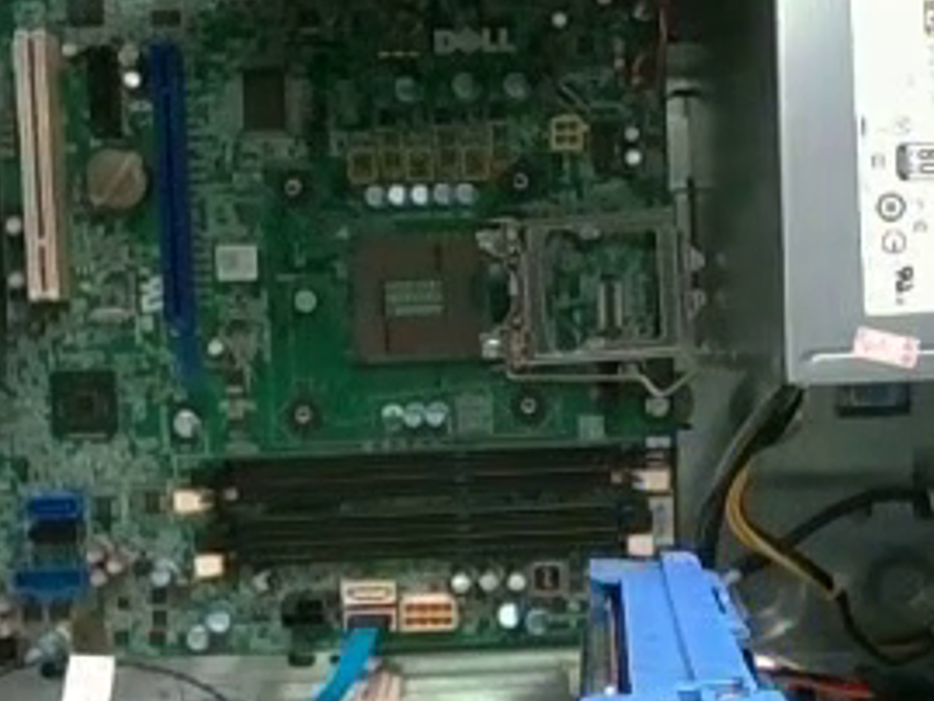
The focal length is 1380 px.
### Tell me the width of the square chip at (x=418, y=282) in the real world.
4 centimetres

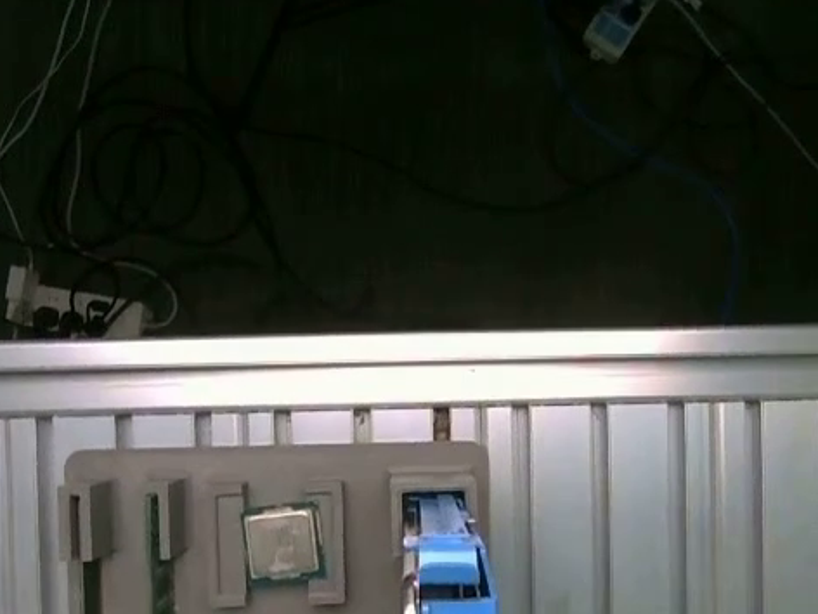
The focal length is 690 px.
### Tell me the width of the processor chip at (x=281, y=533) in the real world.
4 centimetres

